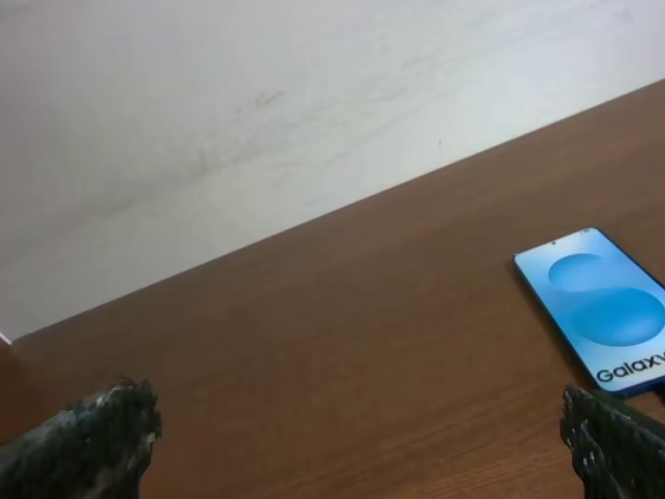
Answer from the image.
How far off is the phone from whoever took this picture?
Roughly 0.275 m.
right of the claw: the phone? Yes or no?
Yes
